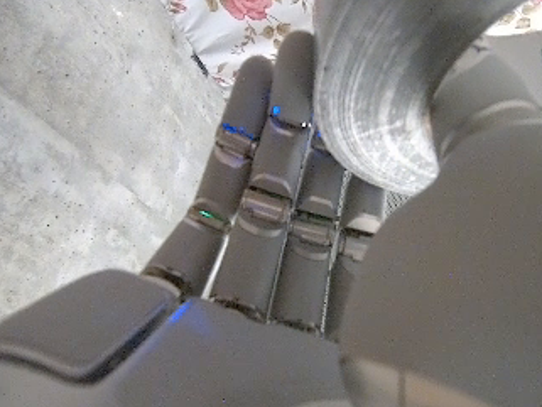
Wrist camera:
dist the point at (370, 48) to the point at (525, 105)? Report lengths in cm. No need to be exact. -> 4 centimetres
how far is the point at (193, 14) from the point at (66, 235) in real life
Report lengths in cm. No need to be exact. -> 38 centimetres
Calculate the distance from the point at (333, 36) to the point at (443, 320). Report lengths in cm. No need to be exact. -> 5 centimetres
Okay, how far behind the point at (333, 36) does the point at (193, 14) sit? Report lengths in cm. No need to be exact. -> 56 centimetres
